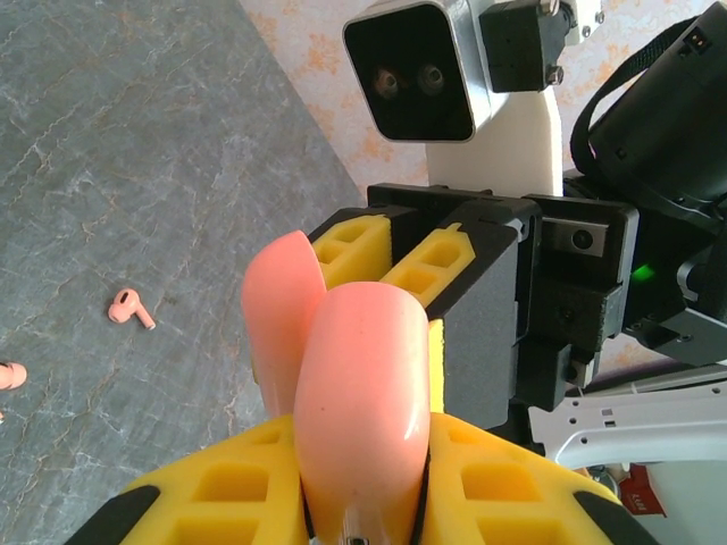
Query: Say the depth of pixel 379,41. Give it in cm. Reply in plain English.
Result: Depth: 13.3 cm.
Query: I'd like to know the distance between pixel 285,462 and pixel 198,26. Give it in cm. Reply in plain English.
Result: Roughly 51.8 cm in a straight line.
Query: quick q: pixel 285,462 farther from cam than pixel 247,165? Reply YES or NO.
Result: NO.
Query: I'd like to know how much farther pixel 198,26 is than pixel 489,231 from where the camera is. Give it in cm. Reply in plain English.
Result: By about 34.5 cm.
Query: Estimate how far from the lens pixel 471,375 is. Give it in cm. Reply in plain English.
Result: Around 11.4 cm.
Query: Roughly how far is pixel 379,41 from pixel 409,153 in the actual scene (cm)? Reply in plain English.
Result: About 53.2 cm, straight-line.
